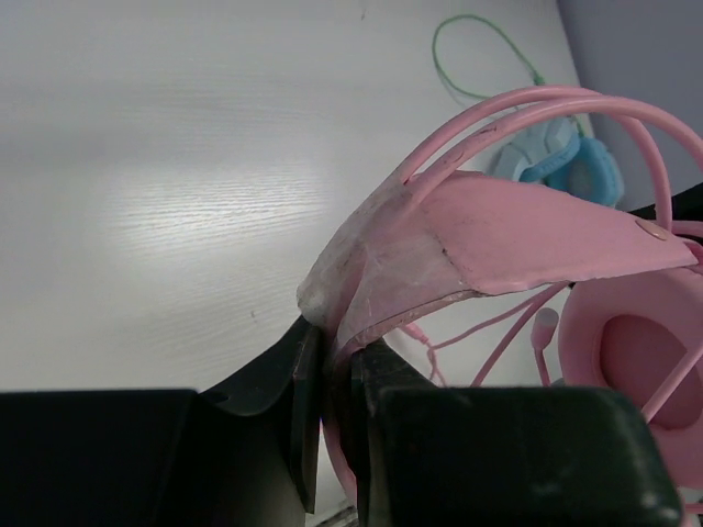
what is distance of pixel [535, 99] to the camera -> Approximately 5.0 inches.
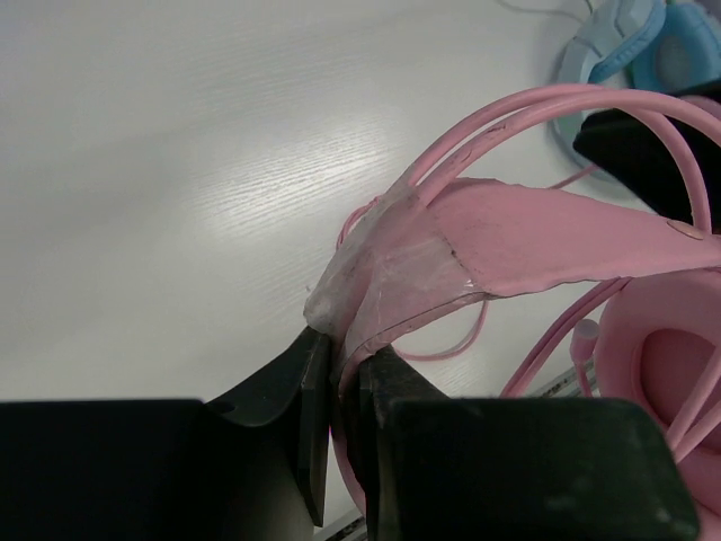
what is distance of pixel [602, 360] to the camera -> Approximately 7.4 inches.
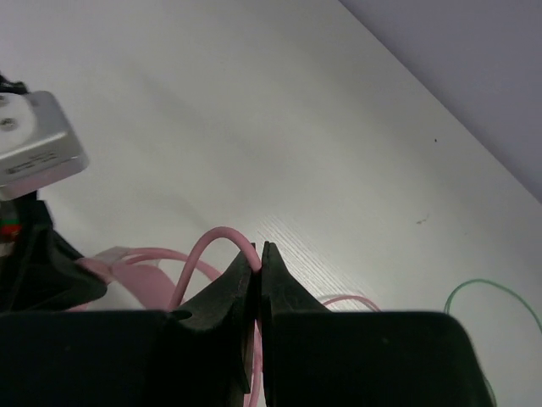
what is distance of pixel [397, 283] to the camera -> Approximately 18.1 inches.
